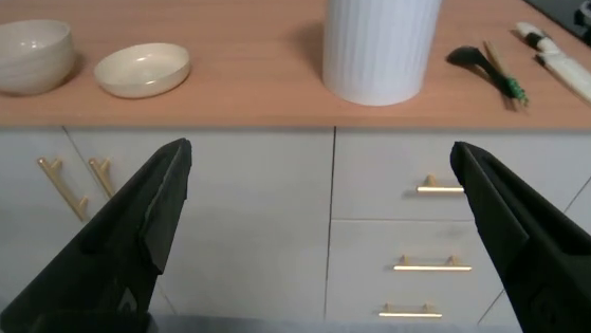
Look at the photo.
- depth of the shallow cream dish at (143, 69) (centimetres): 47
- distance from camera to the black spoon at (473, 58) (centimetres): 45
- range to the cream-handled knife at (568, 65) (centimetres): 45
- camera range to the spot at (219, 37) (centimetres): 53
